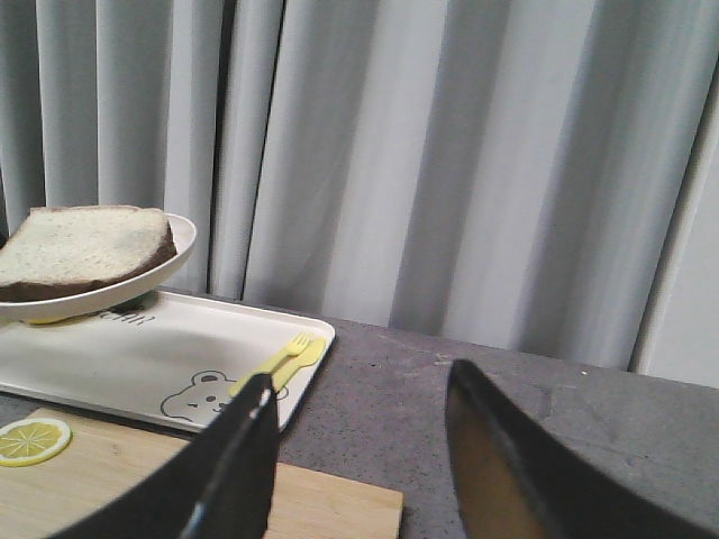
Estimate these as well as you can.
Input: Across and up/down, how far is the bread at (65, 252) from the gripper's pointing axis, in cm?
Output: The alignment correction needed for the bread at (65, 252) in the gripper's frame is 25 cm to the left and 9 cm down.
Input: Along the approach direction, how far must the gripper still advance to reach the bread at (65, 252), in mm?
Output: The forward offset of the bread at (65, 252) from the gripper's fingertips along the approach axis is 334 mm.
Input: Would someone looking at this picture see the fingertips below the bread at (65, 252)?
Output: Yes.
